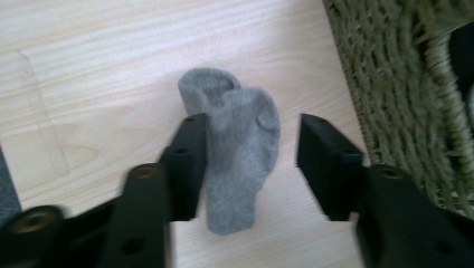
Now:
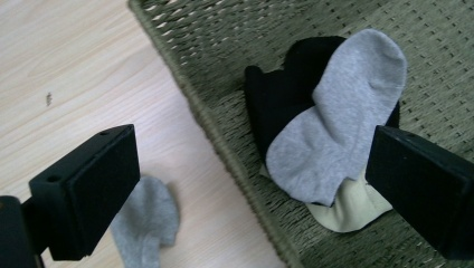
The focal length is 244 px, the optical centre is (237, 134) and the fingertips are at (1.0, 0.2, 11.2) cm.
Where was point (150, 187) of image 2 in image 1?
[252, 106]
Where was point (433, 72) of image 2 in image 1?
out of view
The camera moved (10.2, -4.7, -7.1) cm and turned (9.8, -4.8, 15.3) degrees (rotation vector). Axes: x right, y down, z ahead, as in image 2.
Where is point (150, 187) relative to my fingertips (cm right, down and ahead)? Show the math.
Match in image 1: (252, 106)
Lens distortion: small
Without the rotation = (252, 106) rotated by (-9.8, 4.8, -15.3) degrees = (270, 142)
Shift in x = 270 - 150 = 120 px
Pixels from centre = 270 - 237 = 33 px
Depth = (focal length * move right - pixels from centre * move ahead) / shift = (244 * 10.2 - 33 * (-7.1)) / 120 = (2488.8 - (-234.3)) / 120 = 2723.1 / 120 = 22.7 cm
Right of the camera = (x - centre x) * depth / focal length = (150 - 237) * 22.7 / 244 = -8.1 cm
Down from the camera = (y - centre y) * depth / focal length = (187 - 134) * 22.7 / 244 = 4.9 cm
From the fingertips = (right, down, depth) - fingertips = (-8.1, 4.9, 22.7) - (1.0, 0.2, 11.2) = (-9.1, 4.7, 11.5) cm
Would the fingertips close on that exact spot? no
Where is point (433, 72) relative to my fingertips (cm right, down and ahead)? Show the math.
Match in image 1: out of view, so can't triangulate
Depth by eye ~ 25.3 cm
Right of the camera ~ 20.6 cm
Down from the camera ~ -6.6 cm
From the fingertips = (right, down, depth) - fingertips = (20.6, -6.6, 25.3) - (1.0, 0.2, 11.2) = (19.6, -6.8, 14.1) cm
Would the fingertips close on that exact spot? no
